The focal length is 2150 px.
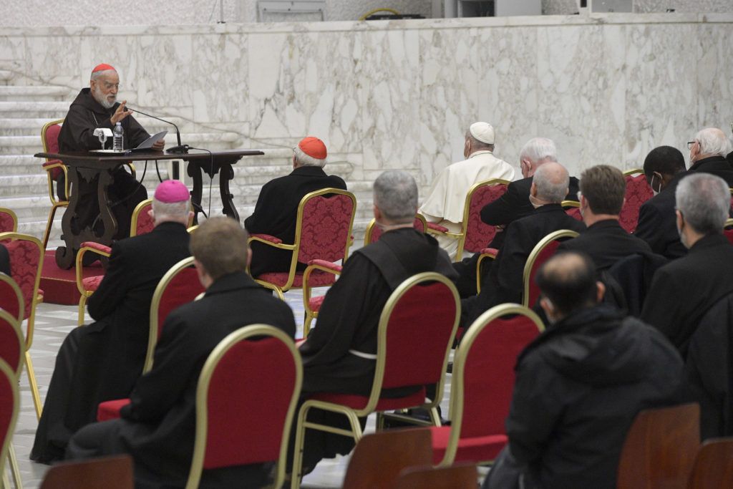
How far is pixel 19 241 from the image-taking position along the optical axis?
859 centimetres

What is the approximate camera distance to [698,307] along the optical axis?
627 centimetres

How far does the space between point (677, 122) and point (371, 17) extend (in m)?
4.53

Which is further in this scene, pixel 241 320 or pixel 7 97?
pixel 7 97

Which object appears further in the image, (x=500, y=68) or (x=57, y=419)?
(x=500, y=68)

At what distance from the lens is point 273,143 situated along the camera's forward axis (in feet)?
72.3

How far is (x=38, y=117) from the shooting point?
66.4ft

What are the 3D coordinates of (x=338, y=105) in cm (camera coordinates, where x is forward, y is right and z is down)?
(2197, -29, -142)

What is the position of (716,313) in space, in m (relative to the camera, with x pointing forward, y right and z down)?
(6.16, 1.00, 0.20)

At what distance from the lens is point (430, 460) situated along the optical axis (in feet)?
17.0

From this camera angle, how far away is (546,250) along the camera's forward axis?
27.4ft

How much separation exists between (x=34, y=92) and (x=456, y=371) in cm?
1543

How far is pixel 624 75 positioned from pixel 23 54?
239 inches

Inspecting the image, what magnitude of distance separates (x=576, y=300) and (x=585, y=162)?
17.4m

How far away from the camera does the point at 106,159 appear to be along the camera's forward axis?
45.1ft

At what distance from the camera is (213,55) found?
21.5m

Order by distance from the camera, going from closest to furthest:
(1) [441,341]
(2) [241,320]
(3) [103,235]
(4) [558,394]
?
(4) [558,394]
(2) [241,320]
(1) [441,341]
(3) [103,235]

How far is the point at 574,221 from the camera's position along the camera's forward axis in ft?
29.2

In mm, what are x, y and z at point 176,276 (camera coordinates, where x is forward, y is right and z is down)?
(7258, -641, 109)

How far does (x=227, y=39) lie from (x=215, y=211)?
8.19 feet

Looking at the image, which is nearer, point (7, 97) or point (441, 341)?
point (441, 341)

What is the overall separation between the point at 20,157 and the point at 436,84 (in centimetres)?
497

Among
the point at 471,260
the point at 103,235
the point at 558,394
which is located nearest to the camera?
the point at 558,394
